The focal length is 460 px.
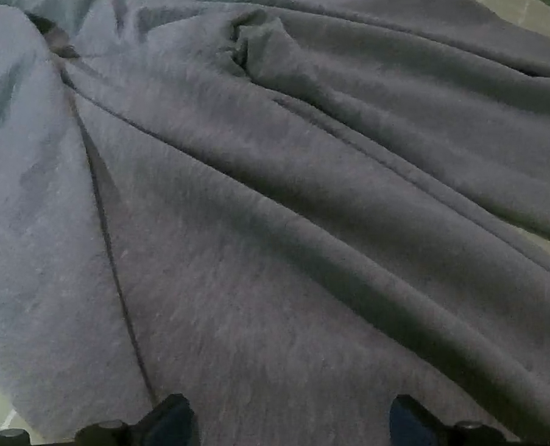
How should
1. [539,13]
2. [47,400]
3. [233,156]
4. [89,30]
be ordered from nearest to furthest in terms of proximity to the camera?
[47,400] < [233,156] < [89,30] < [539,13]

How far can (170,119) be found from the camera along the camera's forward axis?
0.206 metres

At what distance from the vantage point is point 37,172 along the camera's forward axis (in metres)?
0.194

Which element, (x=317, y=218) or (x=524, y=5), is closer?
(x=317, y=218)

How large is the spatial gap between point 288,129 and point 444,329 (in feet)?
0.357

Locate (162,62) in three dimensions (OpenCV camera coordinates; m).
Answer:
(-0.058, -0.084, 0.219)

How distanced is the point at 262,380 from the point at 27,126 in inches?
6.98

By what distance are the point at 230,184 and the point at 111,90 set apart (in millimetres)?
92

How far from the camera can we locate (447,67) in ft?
0.773

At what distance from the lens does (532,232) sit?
196mm

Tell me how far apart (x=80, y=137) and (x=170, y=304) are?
0.327 ft

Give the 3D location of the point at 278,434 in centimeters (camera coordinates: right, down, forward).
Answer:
(0.1, 7.2, 14.1)

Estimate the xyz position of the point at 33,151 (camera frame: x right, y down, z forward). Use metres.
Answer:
(-0.120, -0.040, 0.201)

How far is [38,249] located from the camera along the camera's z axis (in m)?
0.174

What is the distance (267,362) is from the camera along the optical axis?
0.154 meters

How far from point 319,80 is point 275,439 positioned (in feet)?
0.553

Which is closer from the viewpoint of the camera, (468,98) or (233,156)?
(233,156)

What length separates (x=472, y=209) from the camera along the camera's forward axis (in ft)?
0.616

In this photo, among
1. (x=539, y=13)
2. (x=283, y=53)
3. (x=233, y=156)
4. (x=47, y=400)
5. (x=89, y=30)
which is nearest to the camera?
(x=47, y=400)

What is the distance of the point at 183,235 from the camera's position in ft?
0.600

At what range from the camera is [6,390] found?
0.472 feet

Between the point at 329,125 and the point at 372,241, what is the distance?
0.205 ft

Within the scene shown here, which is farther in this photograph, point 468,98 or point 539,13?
point 539,13
